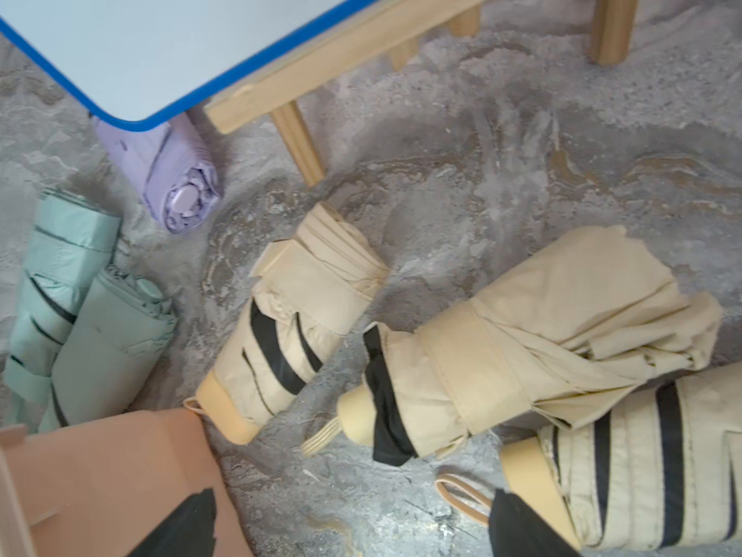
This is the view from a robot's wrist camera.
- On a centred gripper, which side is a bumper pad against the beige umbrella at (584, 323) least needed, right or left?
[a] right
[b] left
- [b] left
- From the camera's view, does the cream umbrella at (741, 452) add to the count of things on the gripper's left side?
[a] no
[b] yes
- [a] no
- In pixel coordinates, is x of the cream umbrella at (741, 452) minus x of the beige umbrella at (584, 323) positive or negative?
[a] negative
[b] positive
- [b] positive
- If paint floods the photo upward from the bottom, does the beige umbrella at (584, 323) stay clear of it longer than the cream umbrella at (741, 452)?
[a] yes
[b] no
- [a] yes
